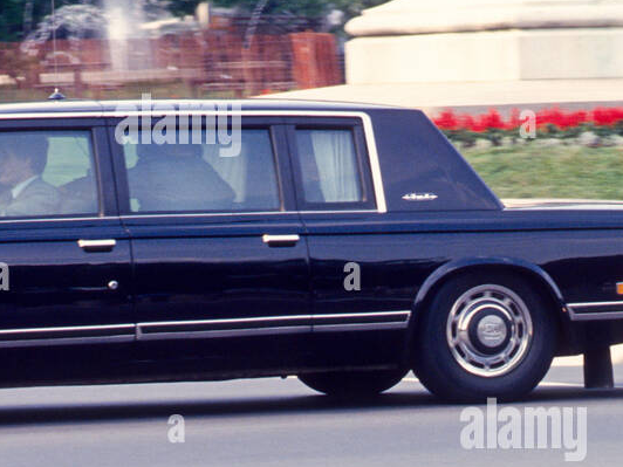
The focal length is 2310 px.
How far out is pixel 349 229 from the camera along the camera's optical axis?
11180 millimetres

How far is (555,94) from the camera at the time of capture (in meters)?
27.0

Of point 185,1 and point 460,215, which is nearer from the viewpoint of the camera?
point 460,215

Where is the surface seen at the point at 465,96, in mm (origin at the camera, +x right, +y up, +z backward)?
(1794, 1600, -27072)

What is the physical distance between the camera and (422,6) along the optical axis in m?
29.6

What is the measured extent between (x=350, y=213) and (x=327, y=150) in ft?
1.16

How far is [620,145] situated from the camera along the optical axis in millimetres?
24132

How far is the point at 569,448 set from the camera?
10081 millimetres

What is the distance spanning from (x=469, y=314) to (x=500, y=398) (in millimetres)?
461

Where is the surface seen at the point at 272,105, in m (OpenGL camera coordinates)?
(-0.19, 0.63, -11.40)

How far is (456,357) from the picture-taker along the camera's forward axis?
11.4 meters

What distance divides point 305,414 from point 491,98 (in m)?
15.6

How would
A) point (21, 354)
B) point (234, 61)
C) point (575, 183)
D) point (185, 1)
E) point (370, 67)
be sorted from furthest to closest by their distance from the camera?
point (185, 1), point (234, 61), point (370, 67), point (575, 183), point (21, 354)

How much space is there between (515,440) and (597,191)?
1154 cm

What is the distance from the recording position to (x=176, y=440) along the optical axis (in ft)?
34.0

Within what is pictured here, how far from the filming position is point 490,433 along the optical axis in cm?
1049

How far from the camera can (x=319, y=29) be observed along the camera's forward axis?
163ft

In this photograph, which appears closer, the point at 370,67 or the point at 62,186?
the point at 62,186

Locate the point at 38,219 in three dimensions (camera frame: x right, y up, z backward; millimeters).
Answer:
(-1266, 64, -10657)

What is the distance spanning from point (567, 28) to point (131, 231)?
17.7 metres

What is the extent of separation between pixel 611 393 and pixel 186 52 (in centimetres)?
3063

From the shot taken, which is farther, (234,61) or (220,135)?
(234,61)

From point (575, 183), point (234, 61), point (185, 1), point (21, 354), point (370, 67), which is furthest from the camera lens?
point (185, 1)
